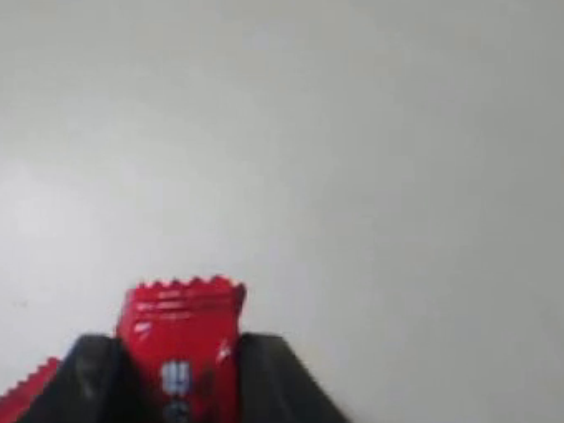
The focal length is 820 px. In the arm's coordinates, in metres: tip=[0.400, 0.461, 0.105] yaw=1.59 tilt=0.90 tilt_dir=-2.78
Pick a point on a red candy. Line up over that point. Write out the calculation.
Red candy: pixel (181, 367)
Where the gripper would land: (182, 394)
Offset right in the image: about 0.005 m
Offset up in the image: about 0.001 m
Image right, in the arm's axes = (cos(yaw), sin(yaw)) = (cos(1.59), sin(1.59)) = (-0.019, 1.000)
Image up, in the arm's axes = (-sin(yaw), cos(yaw)) = (-1.000, -0.019)
Move = offset right * image right + offset up * image up = 0.005 * (-0.019, 1.000) + 0.001 * (-1.000, -0.019) = (-0.001, 0.005) m
New position = tip + move = (0.400, 0.461) + (-0.001, 0.005) = (0.399, 0.466) m
Distance to move = sqrt((-0.001)^2 + 0.005^2) = 0.005 m
Lined up before moving (within 0.02 m)? 0.005 < 0.02, so yes
